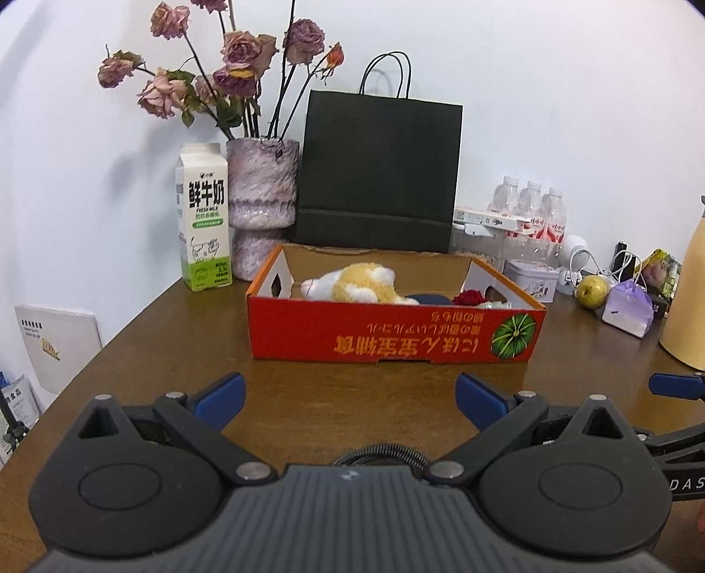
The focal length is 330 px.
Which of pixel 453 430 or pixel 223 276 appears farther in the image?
pixel 223 276

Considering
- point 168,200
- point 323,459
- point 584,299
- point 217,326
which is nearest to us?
point 323,459

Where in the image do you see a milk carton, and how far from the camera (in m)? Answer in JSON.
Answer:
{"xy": [205, 221], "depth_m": 0.454}

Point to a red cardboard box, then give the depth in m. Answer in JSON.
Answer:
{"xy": [392, 335], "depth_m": 0.319}

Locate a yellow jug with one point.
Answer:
(688,300)

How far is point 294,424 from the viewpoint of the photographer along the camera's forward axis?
244 mm

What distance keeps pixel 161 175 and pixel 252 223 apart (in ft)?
0.925

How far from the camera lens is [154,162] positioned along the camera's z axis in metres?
0.550

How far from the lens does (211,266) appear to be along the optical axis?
0.483 m

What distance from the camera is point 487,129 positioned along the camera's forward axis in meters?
0.563

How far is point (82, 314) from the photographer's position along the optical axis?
650mm

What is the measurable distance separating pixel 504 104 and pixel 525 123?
2.51 inches

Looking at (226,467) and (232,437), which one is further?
(232,437)

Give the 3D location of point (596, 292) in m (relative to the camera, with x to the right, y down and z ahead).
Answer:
(0.471, -0.004, 0.502)

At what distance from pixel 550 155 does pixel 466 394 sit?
692mm

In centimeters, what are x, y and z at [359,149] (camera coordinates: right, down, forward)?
(1.2, -22.5, 47.7)

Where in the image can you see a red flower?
(472, 298)

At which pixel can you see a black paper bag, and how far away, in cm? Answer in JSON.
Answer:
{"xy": [379, 176], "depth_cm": 49.1}

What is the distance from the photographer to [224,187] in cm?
45.8

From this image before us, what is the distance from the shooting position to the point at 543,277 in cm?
53.5

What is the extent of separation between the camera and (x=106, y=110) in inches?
19.31

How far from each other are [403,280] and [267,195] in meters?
0.257

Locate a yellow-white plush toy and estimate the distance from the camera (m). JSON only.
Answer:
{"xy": [357, 282], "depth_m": 0.313}
